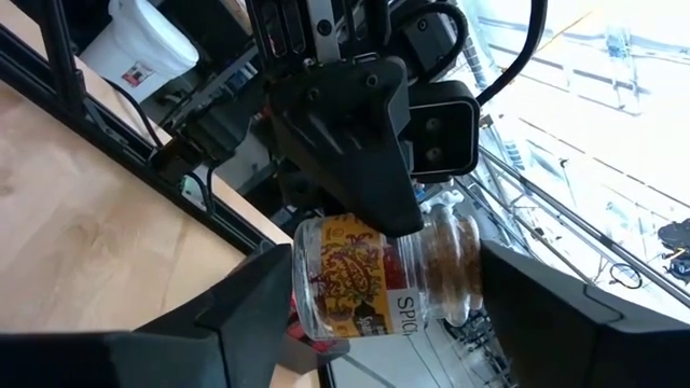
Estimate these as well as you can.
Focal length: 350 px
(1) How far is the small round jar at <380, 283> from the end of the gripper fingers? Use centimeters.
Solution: 1.2
